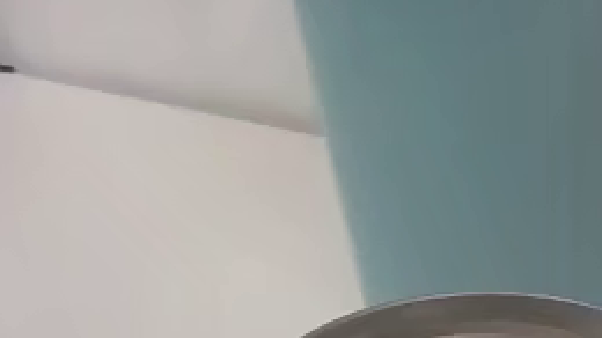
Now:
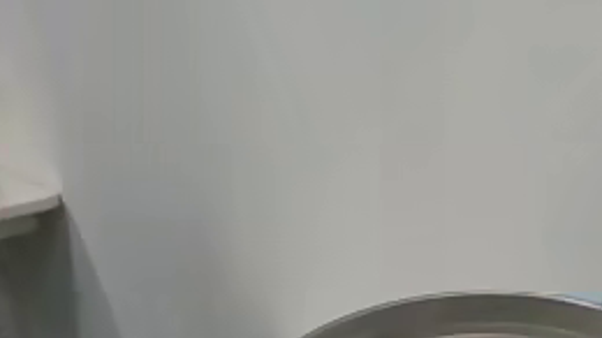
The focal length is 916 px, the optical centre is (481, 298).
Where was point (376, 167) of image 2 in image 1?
out of view
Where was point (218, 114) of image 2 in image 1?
out of view
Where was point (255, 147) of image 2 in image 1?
out of view
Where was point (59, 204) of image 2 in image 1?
out of view
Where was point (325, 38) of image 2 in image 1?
out of view
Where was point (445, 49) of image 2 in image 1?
out of view
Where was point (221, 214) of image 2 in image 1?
out of view
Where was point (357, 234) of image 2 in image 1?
out of view
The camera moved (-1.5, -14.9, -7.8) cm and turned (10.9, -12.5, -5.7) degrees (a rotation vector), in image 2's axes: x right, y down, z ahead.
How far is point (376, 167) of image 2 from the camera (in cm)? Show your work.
In image 1: out of view, so can't triangulate
Estimated depth ≈ 68.2 cm
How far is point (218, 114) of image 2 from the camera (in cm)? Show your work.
In image 1: out of view, so can't triangulate
Estimated depth ≈ 87.1 cm
